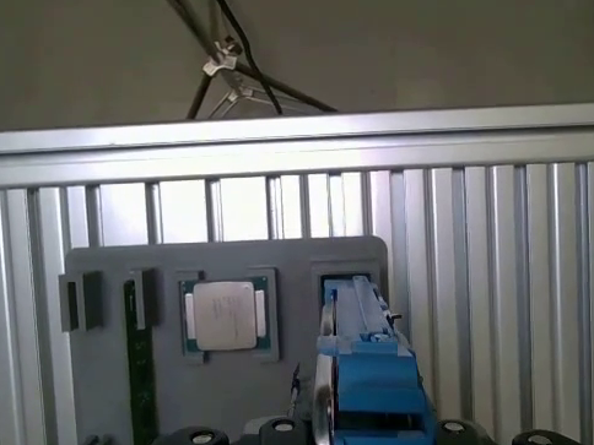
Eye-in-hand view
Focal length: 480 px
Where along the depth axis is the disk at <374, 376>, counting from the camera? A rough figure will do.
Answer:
Approximately 4 inches.
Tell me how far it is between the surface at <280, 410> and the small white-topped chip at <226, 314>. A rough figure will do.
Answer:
Approximately 3 inches.
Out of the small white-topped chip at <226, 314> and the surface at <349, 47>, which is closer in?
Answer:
The small white-topped chip at <226, 314>.
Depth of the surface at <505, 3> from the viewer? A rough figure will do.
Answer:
Approximately 43 inches.
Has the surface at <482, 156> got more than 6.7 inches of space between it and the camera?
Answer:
Yes.
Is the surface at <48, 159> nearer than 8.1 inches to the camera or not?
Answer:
No.
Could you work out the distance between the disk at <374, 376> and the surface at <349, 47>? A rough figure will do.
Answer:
Approximately 43 inches.
